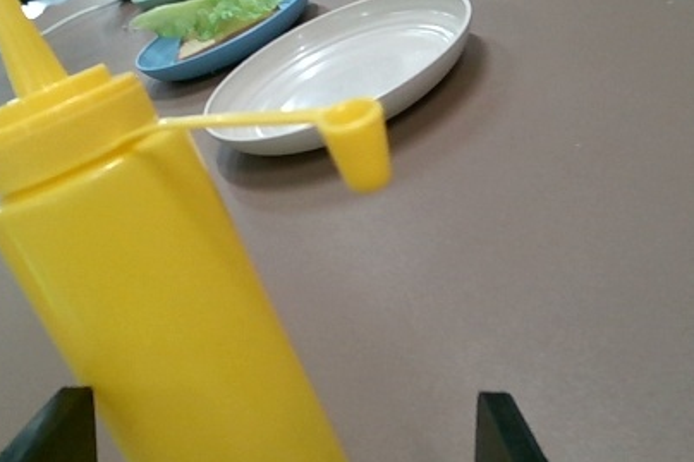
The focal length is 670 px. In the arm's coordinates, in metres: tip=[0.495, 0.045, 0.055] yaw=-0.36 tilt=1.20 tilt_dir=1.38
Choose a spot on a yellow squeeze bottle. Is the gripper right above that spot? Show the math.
Yellow squeeze bottle: at (109, 222)
Going straight down, the gripper lands at: (292, 407)
Error right in the picture ≈ -0.004 m
Error up in the picture ≈ -0.009 m (measured parallel to the ground, though from here the point appears above the landing spot)
Picture right, in the arm's axes = (cos(yaw), sin(yaw)) = (cos(-0.36), sin(-0.36)) = (0.936, -0.352)
Picture up, in the arm's axes = (-sin(yaw), cos(yaw)) = (0.352, 0.936)
Move = error right · picture right + error up · picture up = -0.004 · (0.936, -0.352) + (-0.009) · (0.352, 0.936) = (-0.007, -0.007) m
Goal = tip + move = (0.495, 0.045) + (-0.007, -0.007) = (0.488, 0.038) m
Distance to move = √((-0.007)² + (-0.007)²) = 0.010 m
Lined up (within 0.02 m)? 0.010 < 0.02, so yes
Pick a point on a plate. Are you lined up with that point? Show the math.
Plate: at (383, 47)
Going straight down, the gripper lands at: (292, 407)
Error right in the picture ≈ 0.030 m
Error up in the picture ≈ 0.357 m
Picture right, in the arm's axes = (cos(yaw), sin(yaw)) = (cos(-0.36), sin(-0.36)) = (0.936, -0.352)
Picture up, in the arm's axes = (-sin(yaw), cos(yaw)) = (0.352, 0.936)
Move = error right · picture right + error up · picture up = 0.030 · (0.936, -0.352) + 0.357 · (0.352, 0.936) = (0.154, 0.324) m
Goal = tip + move = (0.495, 0.045) + (0.154, 0.324) = (0.649, 0.369) m
Distance to move = √(0.154² + 0.324²) = 0.359 m
Lined up (within 0.02 m)? 0.359 ≥ 0.02, so no
